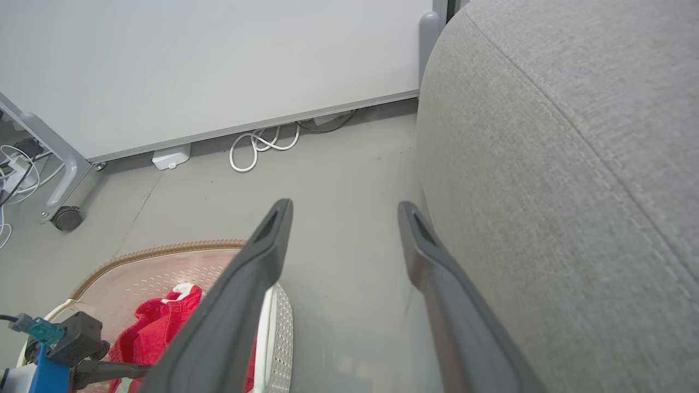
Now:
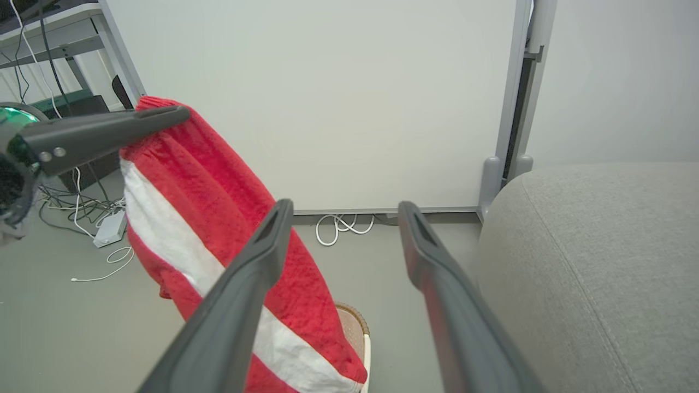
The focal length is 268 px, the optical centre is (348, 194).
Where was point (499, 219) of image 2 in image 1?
[436, 78]
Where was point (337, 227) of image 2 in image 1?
[256, 147]
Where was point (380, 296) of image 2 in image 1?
[312, 217]
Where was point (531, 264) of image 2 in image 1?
[485, 126]
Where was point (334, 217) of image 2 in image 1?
[251, 136]
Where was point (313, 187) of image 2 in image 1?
[204, 98]
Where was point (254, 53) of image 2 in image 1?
out of view
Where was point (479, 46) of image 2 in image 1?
out of view
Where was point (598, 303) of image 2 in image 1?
[626, 163]
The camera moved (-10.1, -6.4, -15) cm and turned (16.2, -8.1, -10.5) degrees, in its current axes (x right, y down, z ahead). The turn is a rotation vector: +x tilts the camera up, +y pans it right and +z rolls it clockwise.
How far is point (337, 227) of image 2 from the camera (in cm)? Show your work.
Same point in image 1: (256, 147)
Lens distortion: small
With the camera's turn undone = (256, 147) rotated by (-16.2, 8.1, 10.5) degrees = (300, 212)
Parallax in x = 300 - 337 = -37 px
Pixels from centre = 300 - 348 = -48 px
Depth = (focal length * move right - pixels from centre * move ahead) / parallax = (268 * (-10.1) - (-48) * (-15)) / (-37) = (-2706.8 - 720) / (-37) = -3426.8 / (-37) = 92.6 cm
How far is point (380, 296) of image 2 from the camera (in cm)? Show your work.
Same point in image 1: (312, 217)
Lens distortion: small
With the camera's turn undone = (312, 217) rotated by (-16.2, 8.1, 10.5) degrees = (338, 292)
Parallax in x = 338 - 380 = -42 px
Pixels from centre = 338 - 348 = -10 px
Depth = (focal length * move right - pixels from centre * move ahead) / parallax = (268 * (-10.1) - (-10) * (-15)) / (-42) = (-2706.8 - 150) / (-42) = -2856.8 / (-42) = 68.0 cm
